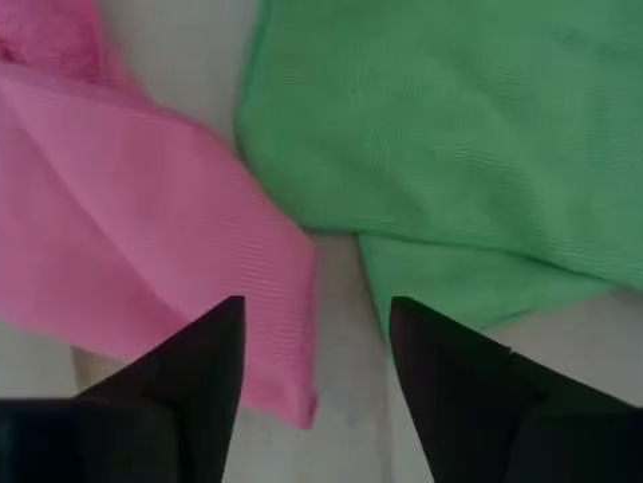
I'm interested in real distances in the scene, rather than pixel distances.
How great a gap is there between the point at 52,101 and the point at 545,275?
214 millimetres

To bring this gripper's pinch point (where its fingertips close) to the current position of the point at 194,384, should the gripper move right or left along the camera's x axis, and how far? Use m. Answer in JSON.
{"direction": "left", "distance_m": 0.020}

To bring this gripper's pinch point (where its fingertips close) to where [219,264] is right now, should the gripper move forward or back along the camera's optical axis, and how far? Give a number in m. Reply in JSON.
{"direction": "forward", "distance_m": 0.061}

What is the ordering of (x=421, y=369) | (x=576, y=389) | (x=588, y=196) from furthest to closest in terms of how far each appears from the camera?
(x=588, y=196) > (x=421, y=369) > (x=576, y=389)

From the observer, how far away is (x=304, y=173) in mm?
182

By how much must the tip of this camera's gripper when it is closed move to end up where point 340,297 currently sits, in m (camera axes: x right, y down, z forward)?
(0.007, 0.005, 0.085)

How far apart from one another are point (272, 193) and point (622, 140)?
147 mm

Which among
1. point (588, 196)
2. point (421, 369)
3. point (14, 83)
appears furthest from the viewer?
point (588, 196)

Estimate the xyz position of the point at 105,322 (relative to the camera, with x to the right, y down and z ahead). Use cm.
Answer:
(-9.4, 3.5, 18.0)

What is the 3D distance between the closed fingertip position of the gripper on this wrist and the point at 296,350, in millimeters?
68

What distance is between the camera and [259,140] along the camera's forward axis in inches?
7.16

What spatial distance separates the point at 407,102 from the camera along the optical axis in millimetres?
184

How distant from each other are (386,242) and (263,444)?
10.7 centimetres

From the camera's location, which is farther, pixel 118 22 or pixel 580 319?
pixel 580 319

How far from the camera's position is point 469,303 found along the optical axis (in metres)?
0.191

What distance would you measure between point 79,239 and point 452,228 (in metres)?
0.160

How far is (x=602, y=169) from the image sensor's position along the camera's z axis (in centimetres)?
18.8

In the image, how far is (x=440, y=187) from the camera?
0.606ft

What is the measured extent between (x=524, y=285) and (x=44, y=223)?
208mm

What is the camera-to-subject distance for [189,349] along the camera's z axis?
2.89 inches

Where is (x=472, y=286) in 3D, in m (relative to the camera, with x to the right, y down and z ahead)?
(0.064, 0.019, 0.190)

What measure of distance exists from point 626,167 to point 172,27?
19.9 cm

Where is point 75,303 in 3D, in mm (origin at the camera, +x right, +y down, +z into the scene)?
(-107, 27, 180)

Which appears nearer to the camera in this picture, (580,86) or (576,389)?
(576,389)

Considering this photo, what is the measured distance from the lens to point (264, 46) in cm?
18.2

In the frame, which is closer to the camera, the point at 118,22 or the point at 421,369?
the point at 421,369

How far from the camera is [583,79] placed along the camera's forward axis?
0.189 metres
